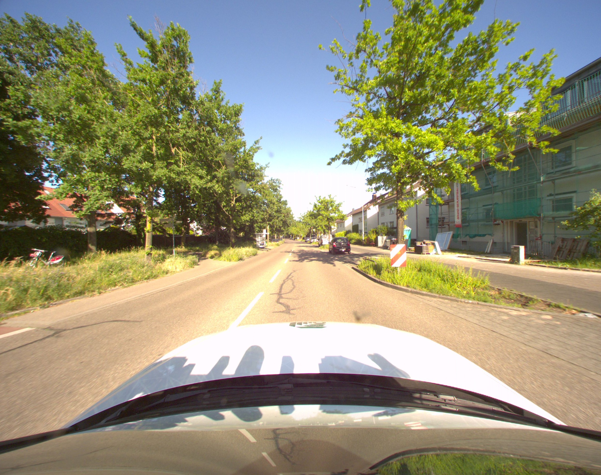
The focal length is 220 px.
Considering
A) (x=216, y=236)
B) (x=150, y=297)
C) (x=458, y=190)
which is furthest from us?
(x=216, y=236)

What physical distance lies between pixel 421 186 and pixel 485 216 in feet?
35.9

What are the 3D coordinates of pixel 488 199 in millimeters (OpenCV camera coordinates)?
(14130, -2810, 17314)

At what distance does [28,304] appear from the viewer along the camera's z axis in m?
5.68

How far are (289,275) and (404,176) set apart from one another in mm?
5679

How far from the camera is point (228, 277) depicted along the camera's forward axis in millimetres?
9336

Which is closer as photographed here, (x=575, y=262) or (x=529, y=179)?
(x=575, y=262)

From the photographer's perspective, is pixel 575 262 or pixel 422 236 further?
pixel 422 236

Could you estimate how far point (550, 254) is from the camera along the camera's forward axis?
38.3 ft

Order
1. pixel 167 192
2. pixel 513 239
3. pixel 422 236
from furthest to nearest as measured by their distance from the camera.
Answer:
1. pixel 422 236
2. pixel 167 192
3. pixel 513 239

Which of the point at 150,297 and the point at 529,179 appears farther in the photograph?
the point at 529,179

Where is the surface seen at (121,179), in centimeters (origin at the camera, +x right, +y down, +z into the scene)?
(-753, -232, 926)

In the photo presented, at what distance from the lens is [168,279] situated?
9.16 metres

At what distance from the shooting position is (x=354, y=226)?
56411mm

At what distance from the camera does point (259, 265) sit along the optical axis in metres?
12.9

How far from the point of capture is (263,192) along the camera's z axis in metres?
19.9

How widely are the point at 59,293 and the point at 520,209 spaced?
21.5 metres

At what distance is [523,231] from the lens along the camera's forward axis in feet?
49.0

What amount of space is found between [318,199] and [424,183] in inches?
826

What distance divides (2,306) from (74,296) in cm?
135

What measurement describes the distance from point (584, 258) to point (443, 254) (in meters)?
6.24

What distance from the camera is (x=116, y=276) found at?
8.07m

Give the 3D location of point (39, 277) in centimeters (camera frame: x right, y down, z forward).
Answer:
(-713, 110, 605)
